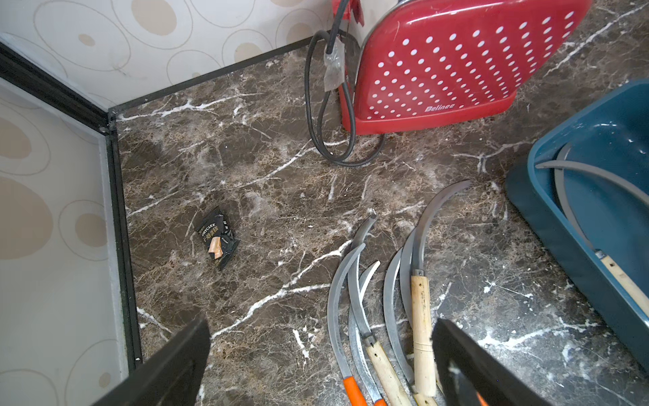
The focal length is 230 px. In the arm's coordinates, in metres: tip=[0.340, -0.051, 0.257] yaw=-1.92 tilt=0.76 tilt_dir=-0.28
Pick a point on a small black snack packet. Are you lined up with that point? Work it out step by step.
Small black snack packet: at (218, 237)
Going straight down, the gripper lands at: (333, 289)
Error right in the image ≈ -0.172 m
Error up in the image ≈ 0.070 m
Image right, in the arm's axes = (cos(yaw), sin(yaw)) = (cos(-1.92), sin(-1.92)) = (-0.342, -0.940)
Image up, in the arm's axes = (-sin(yaw), cos(yaw)) = (0.940, -0.342)
Move = error right × image right + error up × image up = -0.172 × (-0.342, -0.940) + 0.070 × (0.940, -0.342) = (0.125, 0.138) m
New position = tip + move = (0.340, -0.051) + (0.125, 0.138) = (0.465, 0.087) m
Length of the move = √(0.125² + 0.138²) = 0.186 m
Lined up (within 0.02 m)? 0.186 ≥ 0.02, so no
